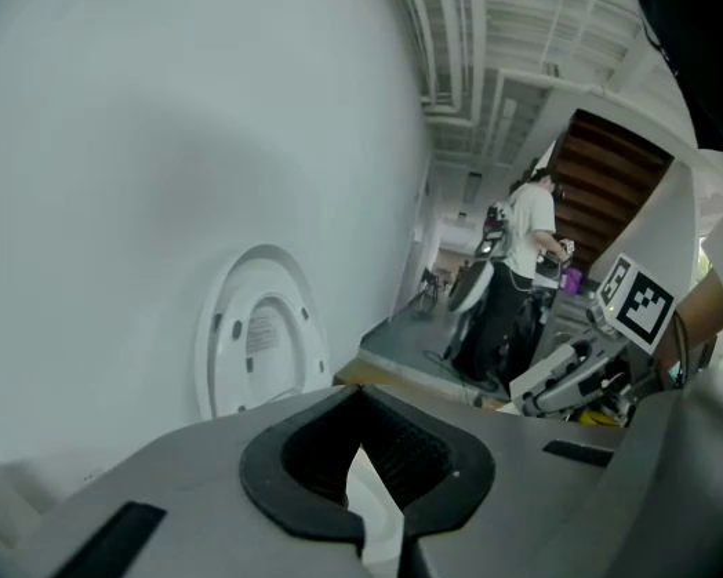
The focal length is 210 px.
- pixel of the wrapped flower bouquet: no wrapped flower bouquet in view
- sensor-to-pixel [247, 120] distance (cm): 39
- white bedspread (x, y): not found
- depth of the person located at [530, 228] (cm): 109
